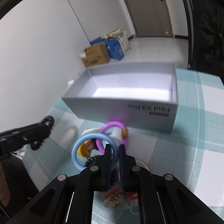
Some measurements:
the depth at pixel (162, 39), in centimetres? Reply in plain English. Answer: 154.1 cm, roughly.
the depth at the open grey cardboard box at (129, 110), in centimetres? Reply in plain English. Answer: 12.8 cm, roughly.
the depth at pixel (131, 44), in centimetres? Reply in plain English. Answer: 170.7 cm, roughly.
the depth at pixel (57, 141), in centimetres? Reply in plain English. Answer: 19.8 cm, roughly.
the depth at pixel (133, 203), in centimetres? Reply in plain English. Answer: 8.9 cm, roughly.
